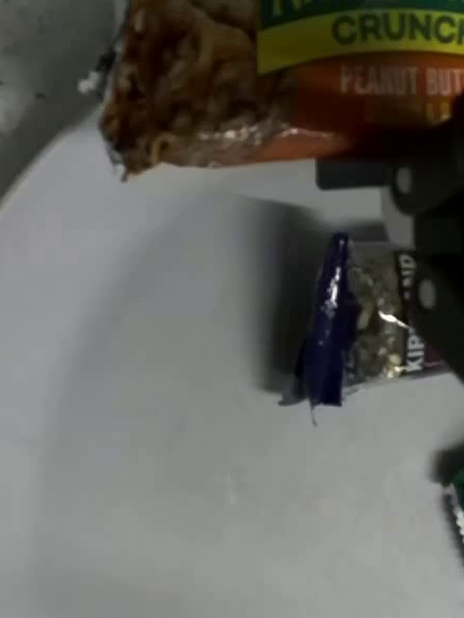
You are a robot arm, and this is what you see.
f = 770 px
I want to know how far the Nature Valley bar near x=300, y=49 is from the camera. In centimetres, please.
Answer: Roughly 13.0 cm
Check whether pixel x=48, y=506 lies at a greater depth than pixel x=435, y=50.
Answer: Yes
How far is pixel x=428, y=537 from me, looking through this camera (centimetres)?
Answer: Roughly 22.3 cm
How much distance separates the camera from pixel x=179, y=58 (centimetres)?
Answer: Roughly 12.7 cm
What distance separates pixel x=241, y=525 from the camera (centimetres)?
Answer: Roughly 20.4 cm
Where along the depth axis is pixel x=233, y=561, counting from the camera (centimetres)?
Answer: Roughly 20.5 cm
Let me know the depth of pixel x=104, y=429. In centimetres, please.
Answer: Roughly 18.9 cm
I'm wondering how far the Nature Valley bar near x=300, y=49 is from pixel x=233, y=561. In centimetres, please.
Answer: Roughly 13.2 cm
